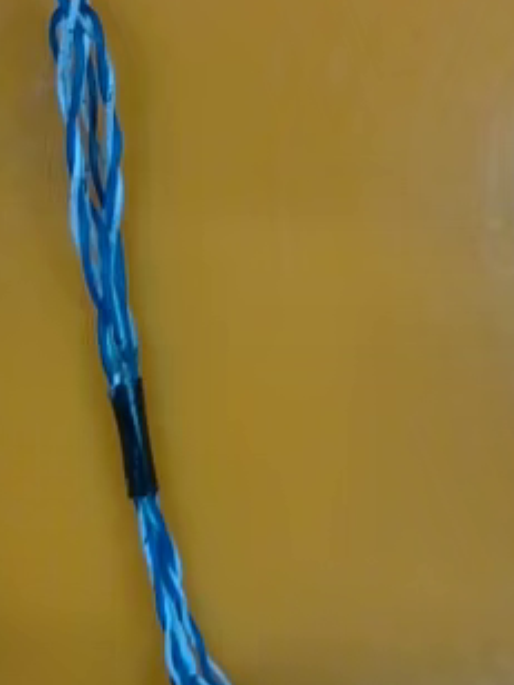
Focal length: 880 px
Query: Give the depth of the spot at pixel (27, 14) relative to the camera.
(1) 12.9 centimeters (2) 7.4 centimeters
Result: 1
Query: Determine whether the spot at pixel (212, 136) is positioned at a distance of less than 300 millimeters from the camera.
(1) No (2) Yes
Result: 2
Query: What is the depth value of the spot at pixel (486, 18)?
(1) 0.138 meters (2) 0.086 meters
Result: 1
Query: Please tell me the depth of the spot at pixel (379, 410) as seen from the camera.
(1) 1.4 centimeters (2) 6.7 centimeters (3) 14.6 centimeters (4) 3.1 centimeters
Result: 3
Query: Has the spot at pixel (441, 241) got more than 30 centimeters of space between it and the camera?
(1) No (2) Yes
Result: 1
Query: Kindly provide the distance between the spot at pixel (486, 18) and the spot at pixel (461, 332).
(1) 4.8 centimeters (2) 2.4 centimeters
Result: 1
